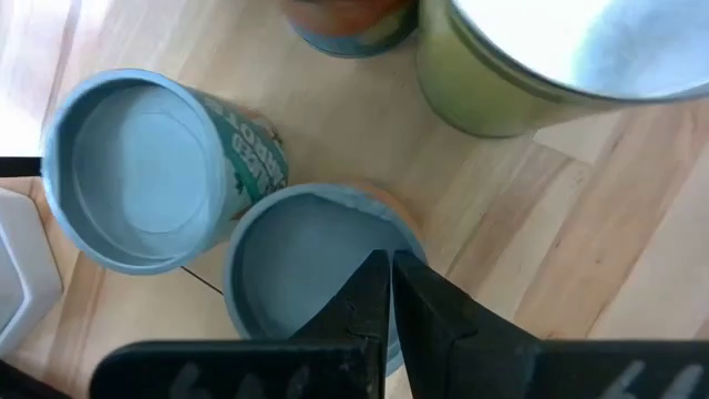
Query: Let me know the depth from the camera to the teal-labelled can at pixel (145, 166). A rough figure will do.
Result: About 0.13 meters
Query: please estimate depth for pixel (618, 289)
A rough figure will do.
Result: About 0.21 meters
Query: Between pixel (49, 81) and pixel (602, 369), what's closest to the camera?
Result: Pixel (602, 369)
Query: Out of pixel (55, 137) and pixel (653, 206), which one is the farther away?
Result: Pixel (653, 206)
